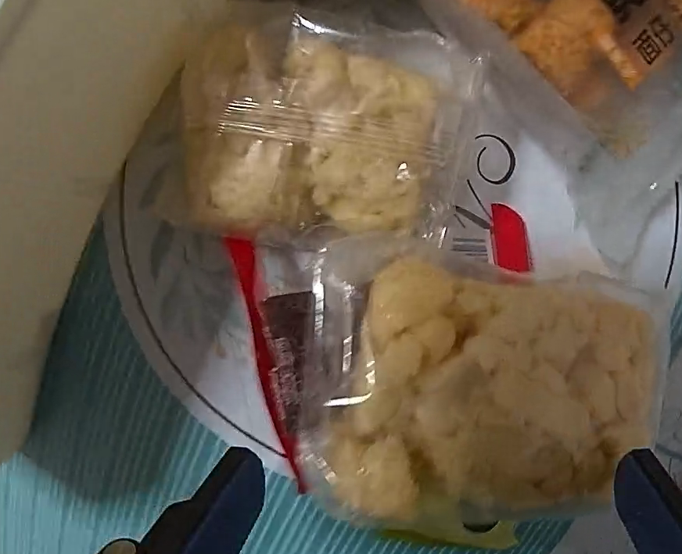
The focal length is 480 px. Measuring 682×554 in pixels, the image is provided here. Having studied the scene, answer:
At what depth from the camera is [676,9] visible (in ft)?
0.324

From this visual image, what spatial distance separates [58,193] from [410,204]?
0.323 ft

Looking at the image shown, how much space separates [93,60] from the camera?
98 mm

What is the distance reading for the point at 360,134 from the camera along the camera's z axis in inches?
4.56

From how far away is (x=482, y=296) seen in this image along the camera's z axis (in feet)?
0.337

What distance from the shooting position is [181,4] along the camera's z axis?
11.6 centimetres

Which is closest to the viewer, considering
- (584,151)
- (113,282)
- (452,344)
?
(452,344)

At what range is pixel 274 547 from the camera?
0.513 feet

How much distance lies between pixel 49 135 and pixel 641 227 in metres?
0.179

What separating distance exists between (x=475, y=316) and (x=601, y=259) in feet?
0.232

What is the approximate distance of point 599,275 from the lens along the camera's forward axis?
0.464 ft

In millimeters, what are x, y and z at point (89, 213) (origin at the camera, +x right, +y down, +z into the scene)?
(-84, -22, 143)

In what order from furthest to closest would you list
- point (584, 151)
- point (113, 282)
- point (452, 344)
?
point (113, 282), point (584, 151), point (452, 344)

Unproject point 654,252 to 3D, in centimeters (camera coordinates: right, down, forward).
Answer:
(10.7, -1.1, 14.1)

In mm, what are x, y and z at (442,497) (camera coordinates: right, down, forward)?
(23, 52, 103)

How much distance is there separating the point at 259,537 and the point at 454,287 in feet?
0.396

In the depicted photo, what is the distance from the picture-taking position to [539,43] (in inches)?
4.19

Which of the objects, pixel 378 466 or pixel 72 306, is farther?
pixel 72 306

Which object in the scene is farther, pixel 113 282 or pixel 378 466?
pixel 113 282

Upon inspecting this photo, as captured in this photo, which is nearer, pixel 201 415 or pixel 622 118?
pixel 622 118

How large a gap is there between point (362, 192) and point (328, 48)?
38 millimetres

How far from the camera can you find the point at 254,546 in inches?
6.17

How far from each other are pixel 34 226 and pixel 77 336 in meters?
0.053
